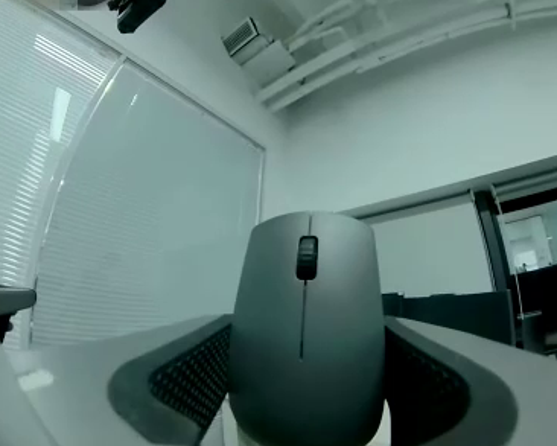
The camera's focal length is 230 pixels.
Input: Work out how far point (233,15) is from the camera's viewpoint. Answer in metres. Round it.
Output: 1.70
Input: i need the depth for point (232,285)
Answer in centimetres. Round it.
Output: 136
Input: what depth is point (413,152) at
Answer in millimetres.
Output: 1250
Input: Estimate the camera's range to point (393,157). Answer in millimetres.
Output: 1338
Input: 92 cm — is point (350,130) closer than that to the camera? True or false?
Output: false
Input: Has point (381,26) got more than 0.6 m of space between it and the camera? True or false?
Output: true
